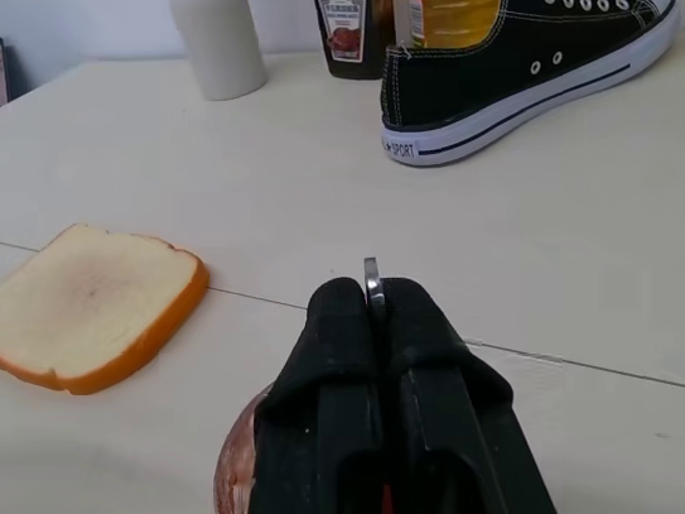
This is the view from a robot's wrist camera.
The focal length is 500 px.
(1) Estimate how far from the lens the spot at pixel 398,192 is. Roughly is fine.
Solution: approximately 13 inches
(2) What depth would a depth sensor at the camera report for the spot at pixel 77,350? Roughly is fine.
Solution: approximately 9 inches
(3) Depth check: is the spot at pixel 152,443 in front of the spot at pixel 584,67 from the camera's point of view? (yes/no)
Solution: yes
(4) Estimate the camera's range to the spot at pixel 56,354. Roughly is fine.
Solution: approximately 9 inches
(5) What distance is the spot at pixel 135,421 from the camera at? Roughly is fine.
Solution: approximately 8 inches
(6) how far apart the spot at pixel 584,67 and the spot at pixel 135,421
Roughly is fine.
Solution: approximately 14 inches
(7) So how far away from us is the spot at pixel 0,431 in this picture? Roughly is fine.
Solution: approximately 9 inches
